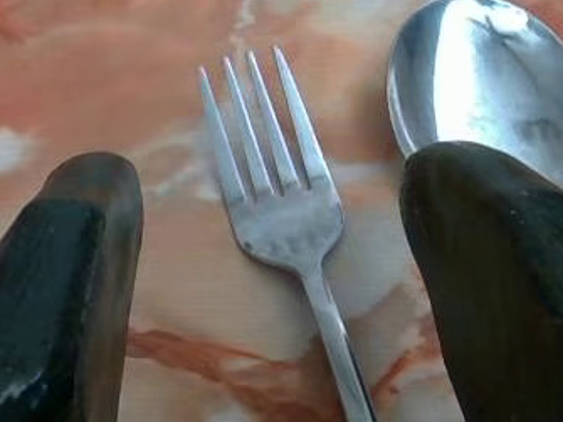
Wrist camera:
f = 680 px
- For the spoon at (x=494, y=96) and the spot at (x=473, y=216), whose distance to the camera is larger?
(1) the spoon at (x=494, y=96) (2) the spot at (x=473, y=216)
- (1) the spoon at (x=494, y=96)
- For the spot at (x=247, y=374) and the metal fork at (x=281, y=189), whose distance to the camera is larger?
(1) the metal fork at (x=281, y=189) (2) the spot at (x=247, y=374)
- (1) the metal fork at (x=281, y=189)
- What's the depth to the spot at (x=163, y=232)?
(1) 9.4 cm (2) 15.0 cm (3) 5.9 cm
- (2) 15.0 cm
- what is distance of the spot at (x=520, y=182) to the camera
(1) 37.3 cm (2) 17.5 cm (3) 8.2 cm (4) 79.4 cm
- (3) 8.2 cm
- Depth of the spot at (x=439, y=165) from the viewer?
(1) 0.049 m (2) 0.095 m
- (2) 0.095 m
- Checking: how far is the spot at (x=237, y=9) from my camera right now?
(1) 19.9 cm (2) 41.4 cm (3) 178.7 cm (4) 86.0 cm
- (1) 19.9 cm
